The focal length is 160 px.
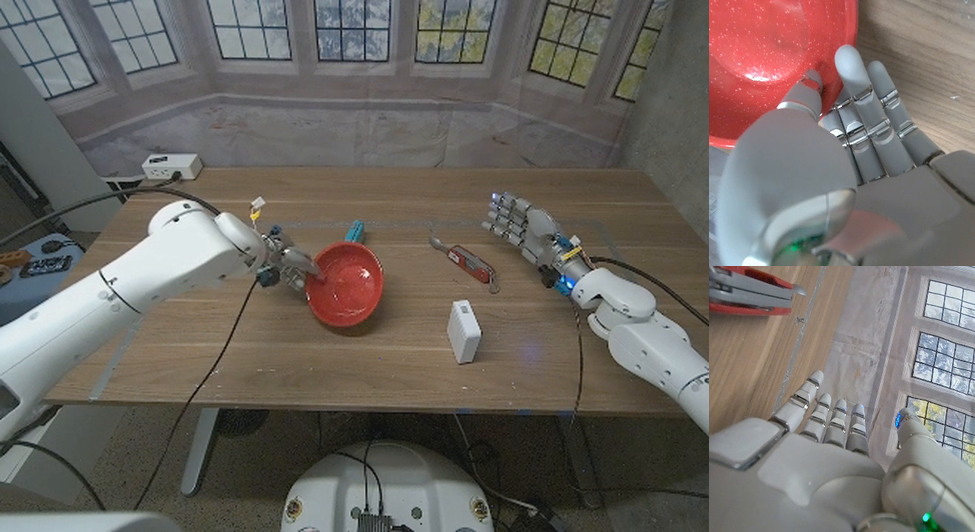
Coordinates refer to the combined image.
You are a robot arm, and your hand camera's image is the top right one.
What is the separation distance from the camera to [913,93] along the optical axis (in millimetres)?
172

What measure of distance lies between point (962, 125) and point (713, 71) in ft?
0.85

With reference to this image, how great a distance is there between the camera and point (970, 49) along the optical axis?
0.417 ft

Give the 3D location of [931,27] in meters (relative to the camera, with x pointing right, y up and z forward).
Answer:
(0.073, 0.078, 0.129)

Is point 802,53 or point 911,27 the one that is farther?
point 802,53

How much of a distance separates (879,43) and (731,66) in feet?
0.48

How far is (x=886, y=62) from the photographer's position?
163 mm

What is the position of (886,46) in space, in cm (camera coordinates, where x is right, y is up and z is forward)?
(4.2, 7.4, 15.4)

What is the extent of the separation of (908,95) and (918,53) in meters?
0.04

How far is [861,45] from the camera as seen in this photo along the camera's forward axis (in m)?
0.16

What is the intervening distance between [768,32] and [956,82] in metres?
0.18

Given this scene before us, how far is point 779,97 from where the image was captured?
0.17 m

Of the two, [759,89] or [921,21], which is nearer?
[921,21]

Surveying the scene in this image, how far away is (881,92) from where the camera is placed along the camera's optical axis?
4.59 inches

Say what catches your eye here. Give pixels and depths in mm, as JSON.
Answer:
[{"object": "bowl", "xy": [733, 60], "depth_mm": 172}]

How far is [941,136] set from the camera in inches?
7.52

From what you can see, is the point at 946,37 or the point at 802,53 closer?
the point at 946,37

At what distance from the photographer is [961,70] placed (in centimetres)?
13.9
